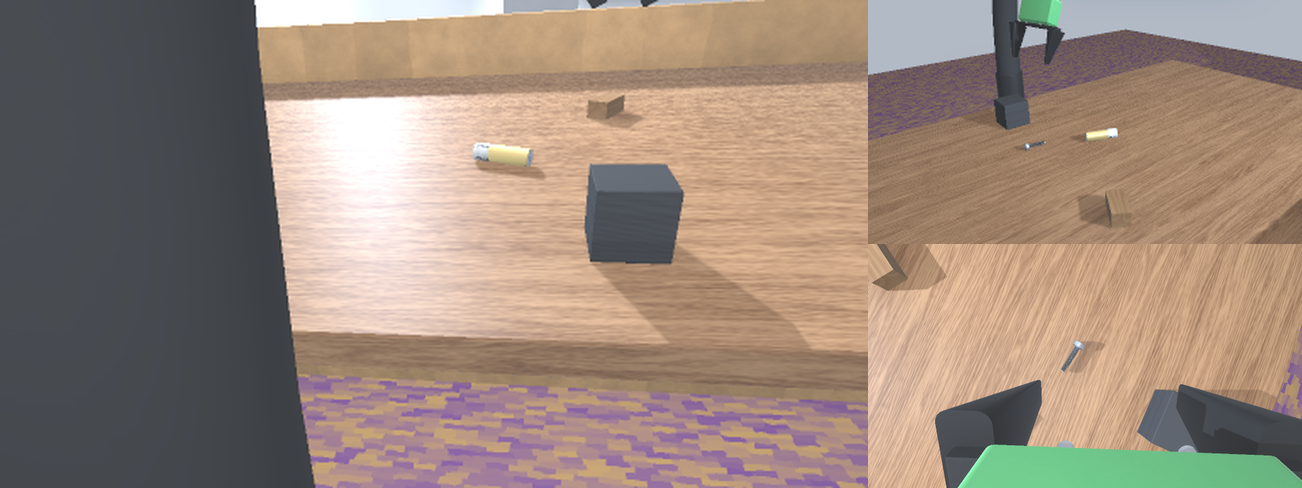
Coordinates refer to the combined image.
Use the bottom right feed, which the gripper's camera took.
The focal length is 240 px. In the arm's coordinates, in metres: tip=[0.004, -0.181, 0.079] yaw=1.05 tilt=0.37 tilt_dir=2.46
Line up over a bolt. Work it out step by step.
Bolt: at (1073, 355)
Going straight down, the gripper lands at: (1091, 389)
Gap right in the picture ≈ -0.025 m
Gap up in the picture ≈ 0.042 m
Picture right, in the arm's axes = (cos(yaw), sin(yaw)) = (cos(1.05), sin(1.05)) = (0.498, 0.867)
Picture up, in the arm's axes = (-sin(yaw), cos(yaw)) = (-0.867, 0.498)
Move = gap right · picture right + gap up · picture up = -0.025 · (0.498, 0.867) + 0.042 · (-0.867, 0.498) = (-0.049, -0.001) m
Goal = tip + move = (0.004, -0.181) + (-0.049, -0.001) = (-0.045, -0.182) m
Length of the move = √((-0.049)² + (-0.001)²) = 0.049 m
Already lined up (within 0.02 m)? 0.049 ≥ 0.02, so no
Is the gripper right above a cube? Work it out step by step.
Cube: at (1165, 422)
Going straight down, the gripper lands at: (1091, 389)
Gap right in the picture ≈ 0.076 m
Gap up in the picture ≈ -0.032 m
Picture right, in the arm's axes = (cos(yaw), sin(yaw)) = (cos(1.05), sin(1.05)) = (0.498, 0.867)
Picture up, in the arm's axes = (-sin(yaw), cos(yaw)) = (-0.867, 0.498)
Move = gap right · picture right + gap up · picture up = 0.076 · (0.498, 0.867) + (-0.032) · (-0.867, 0.498) = (0.066, 0.050) m
Goal = tip + move = (0.004, -0.181) + (0.066, 0.050) = (0.070, -0.131) m
Length of the move = √(0.066² + 0.050²) = 0.083 m
Lined up (within 0.02 m)? 0.083 ≥ 0.02, so no
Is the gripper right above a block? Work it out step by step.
Block: at (884, 267)
Going straight down, the gripper lands at: (1091, 389)
Gap right in the picture ≈ -0.259 m
Gap up in the picture ≈ 0.140 m
Picture right, in the arm's axes = (cos(yaw), sin(yaw)) = (cos(1.05), sin(1.05)) = (0.498, 0.867)
Picture up, in the arm's axes = (-sin(yaw), cos(yaw)) = (-0.867, 0.498)
Move = gap right · picture right + gap up · picture up = -0.259 · (0.498, 0.867) + 0.140 · (-0.867, 0.498) = (-0.250, -0.155) m
Goal = tip + move = (0.004, -0.181) + (-0.250, -0.155) = (-0.246, -0.336) m
Length of the move = √((-0.250)² + (-0.155)²) = 0.294 m
Lined up (within 0.02 m)? 0.294 ≥ 0.02, so no
